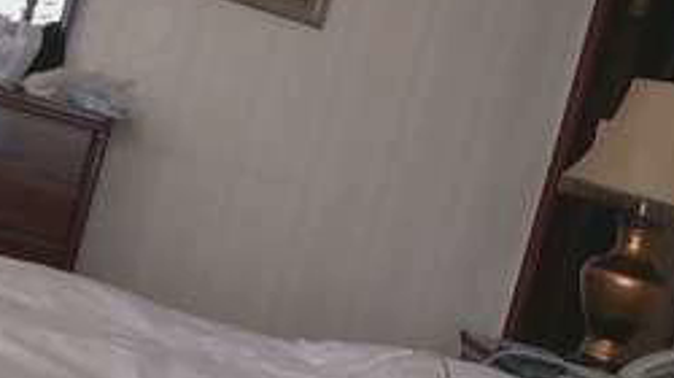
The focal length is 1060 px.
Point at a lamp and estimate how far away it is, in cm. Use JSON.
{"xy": [653, 163], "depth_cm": 252.8}
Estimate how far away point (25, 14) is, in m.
3.644
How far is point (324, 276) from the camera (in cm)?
390.8
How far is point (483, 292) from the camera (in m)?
4.000
